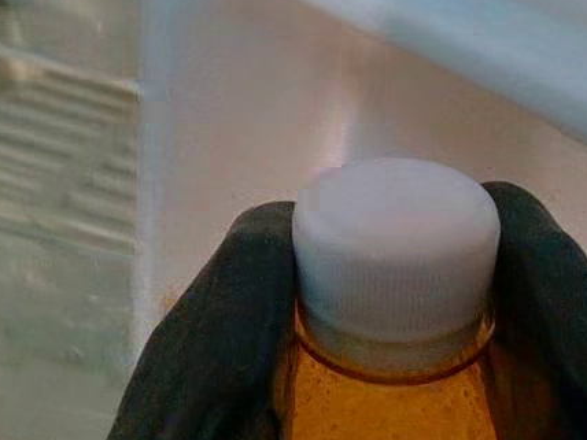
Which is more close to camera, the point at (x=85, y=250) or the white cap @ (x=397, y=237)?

white cap @ (x=397, y=237)

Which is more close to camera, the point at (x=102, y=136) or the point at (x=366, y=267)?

point at (x=366, y=267)

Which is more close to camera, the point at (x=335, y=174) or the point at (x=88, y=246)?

point at (x=335, y=174)

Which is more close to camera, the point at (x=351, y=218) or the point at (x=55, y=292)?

point at (x=351, y=218)

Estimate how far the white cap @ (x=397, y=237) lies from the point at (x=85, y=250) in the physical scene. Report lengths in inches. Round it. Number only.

19

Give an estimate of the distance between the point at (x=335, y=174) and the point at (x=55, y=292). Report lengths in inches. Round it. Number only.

22

